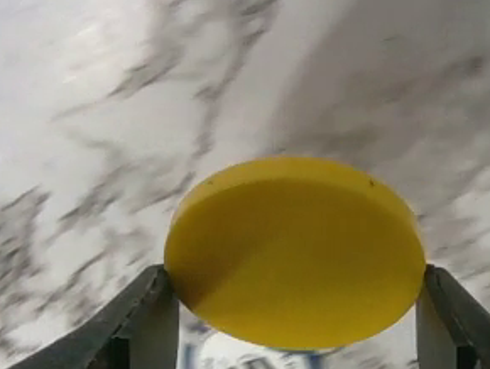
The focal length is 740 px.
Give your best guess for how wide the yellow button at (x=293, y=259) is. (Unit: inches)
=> 1.9 inches
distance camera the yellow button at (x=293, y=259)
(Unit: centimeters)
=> 13.8 centimeters or so.
